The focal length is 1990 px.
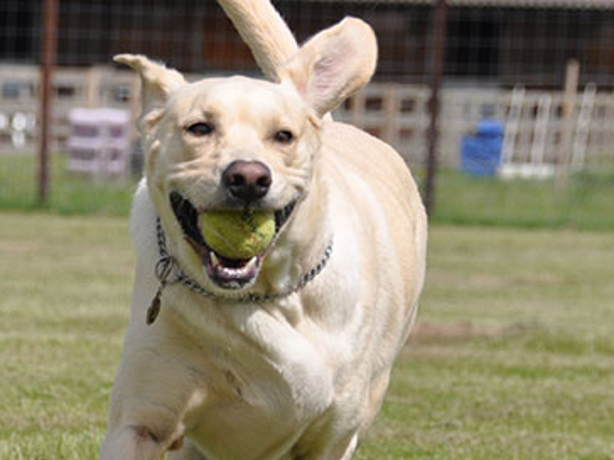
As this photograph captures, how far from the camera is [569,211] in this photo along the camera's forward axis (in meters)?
24.9

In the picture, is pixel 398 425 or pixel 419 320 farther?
pixel 419 320

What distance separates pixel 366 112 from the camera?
3413 centimetres

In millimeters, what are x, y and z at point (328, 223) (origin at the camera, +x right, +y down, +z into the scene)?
(49, -15, 4616)

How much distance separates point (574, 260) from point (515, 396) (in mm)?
9309

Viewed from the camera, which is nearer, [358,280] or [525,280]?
[358,280]

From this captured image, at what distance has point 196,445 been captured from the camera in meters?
4.79

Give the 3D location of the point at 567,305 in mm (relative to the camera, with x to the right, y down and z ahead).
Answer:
(1872, 545, 14307)

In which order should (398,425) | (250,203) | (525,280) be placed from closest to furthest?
1. (250,203)
2. (398,425)
3. (525,280)

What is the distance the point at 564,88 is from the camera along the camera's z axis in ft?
144

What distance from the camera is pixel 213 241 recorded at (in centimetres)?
429

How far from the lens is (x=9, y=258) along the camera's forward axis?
54.1 feet

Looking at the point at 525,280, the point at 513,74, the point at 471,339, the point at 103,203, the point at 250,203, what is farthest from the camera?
the point at 513,74

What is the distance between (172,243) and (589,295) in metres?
11.1

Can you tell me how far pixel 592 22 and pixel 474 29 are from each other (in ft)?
9.14

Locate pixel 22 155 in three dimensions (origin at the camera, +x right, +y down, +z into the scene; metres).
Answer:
(-4.17, -1.08, 29.41)

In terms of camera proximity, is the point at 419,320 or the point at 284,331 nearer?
the point at 284,331

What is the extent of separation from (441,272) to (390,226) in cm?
1153

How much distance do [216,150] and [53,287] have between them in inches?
392

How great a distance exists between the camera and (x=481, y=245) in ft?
66.0

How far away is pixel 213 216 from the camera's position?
4.28 meters

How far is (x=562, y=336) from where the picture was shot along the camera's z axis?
476 inches

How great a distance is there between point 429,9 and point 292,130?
41184 millimetres
